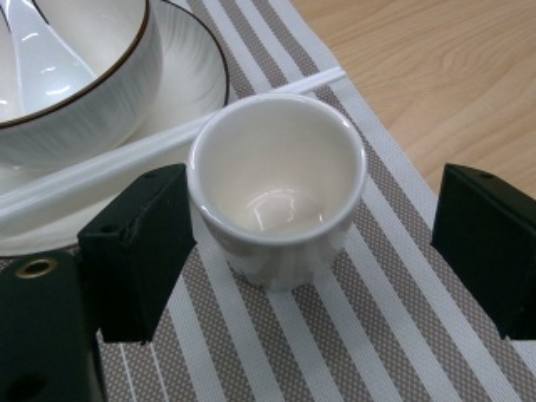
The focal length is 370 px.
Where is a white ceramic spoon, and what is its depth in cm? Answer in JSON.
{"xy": [56, 72], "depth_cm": 18.6}
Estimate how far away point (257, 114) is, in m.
0.15
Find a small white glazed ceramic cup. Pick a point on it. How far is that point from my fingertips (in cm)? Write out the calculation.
Where the fingertips would meet: pixel (307, 185), depth ≈ 10.8 cm
Small white glazed ceramic cup: pixel (277, 168), depth ≈ 17.7 cm
Ahead = object depth - fingertip depth = 17.7 - 10.8 = 6.9 cm
Right of the fingertips ≈ -1.2 cm
Down from the fingertips ≈ -1.1 cm
Straight-line distance = √(ahead² + right² + down²) = √(6.9² + (-1.2)² + (-1.1)²) = 7.1 cm
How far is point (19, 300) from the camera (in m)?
0.06
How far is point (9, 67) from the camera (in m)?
0.19
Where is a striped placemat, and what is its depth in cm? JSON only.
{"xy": [379, 334], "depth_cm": 16.7}
